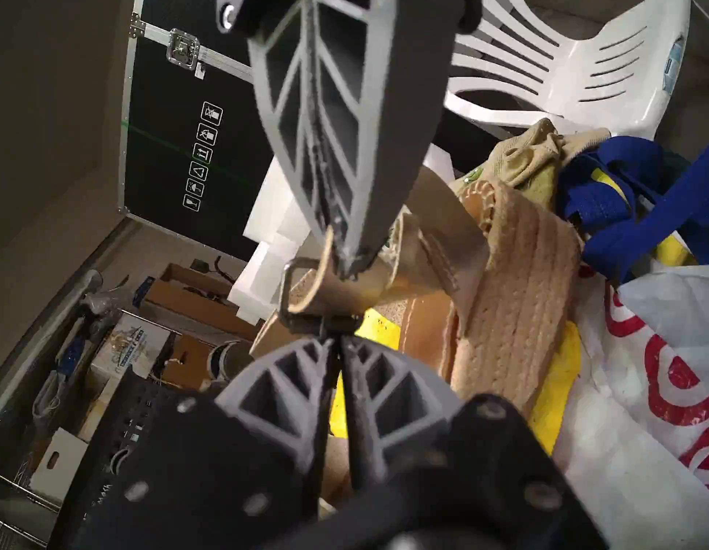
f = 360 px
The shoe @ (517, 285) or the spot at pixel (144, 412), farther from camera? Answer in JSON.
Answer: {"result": "spot at pixel (144, 412)"}
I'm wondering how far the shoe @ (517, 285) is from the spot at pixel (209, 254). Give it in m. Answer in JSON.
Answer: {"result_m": 3.20}
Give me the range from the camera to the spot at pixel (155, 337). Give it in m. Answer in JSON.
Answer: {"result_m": 2.10}
